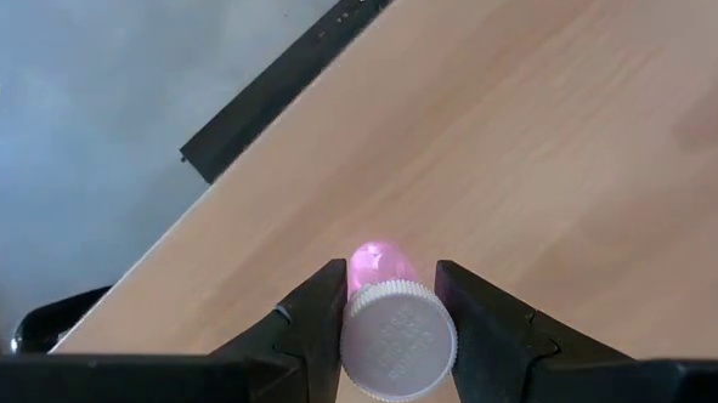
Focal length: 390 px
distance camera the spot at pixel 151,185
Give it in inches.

Around 45.7 in

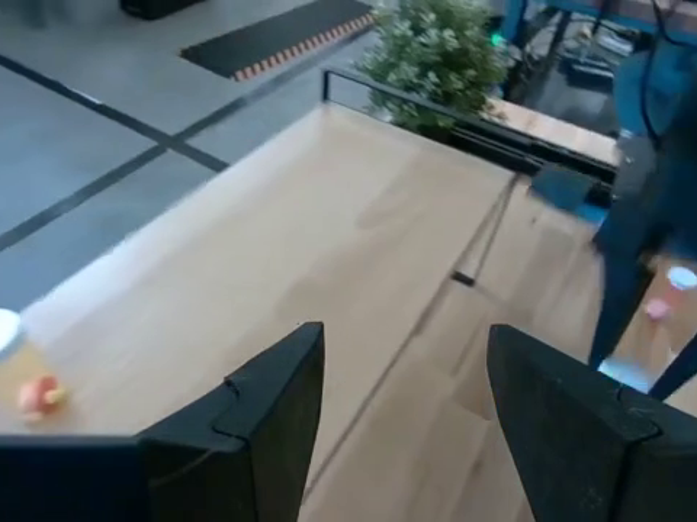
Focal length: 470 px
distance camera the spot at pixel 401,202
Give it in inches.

Around 14.4 in

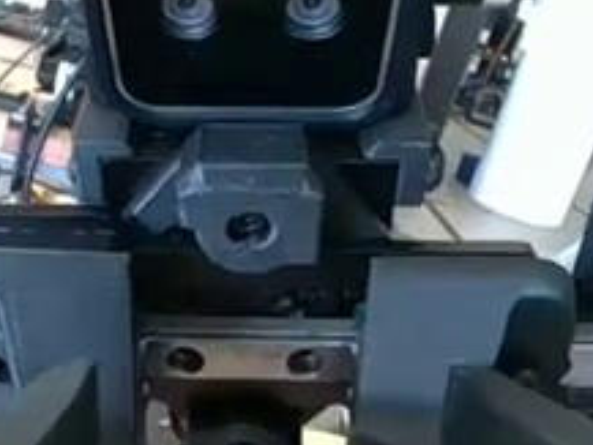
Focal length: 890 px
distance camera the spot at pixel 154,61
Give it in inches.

Around 5.2 in

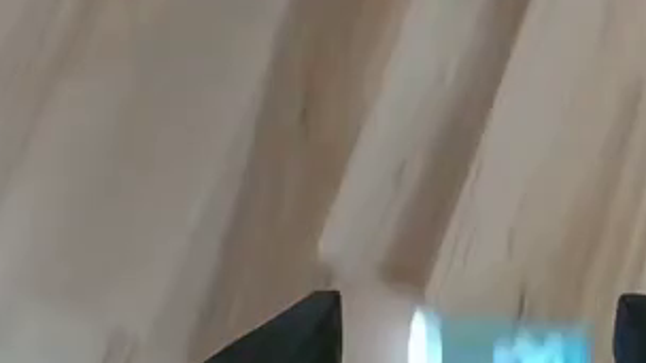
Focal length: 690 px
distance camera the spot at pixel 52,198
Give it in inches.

Around 10.4 in

